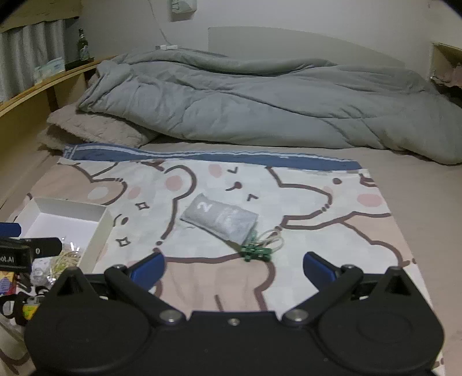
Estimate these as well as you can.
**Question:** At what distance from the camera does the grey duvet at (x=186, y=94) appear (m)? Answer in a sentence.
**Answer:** The grey duvet sits about 0.671 metres away.

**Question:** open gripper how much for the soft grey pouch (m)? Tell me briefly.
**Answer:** 0.063 metres, roughly.

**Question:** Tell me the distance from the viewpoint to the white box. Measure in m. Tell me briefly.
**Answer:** Somewhere near 0.395 metres.

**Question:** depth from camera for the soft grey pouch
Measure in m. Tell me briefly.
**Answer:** Looks like 0.381 metres.

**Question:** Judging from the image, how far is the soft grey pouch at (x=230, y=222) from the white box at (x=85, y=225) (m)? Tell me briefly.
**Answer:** Straight line: 0.326 metres.

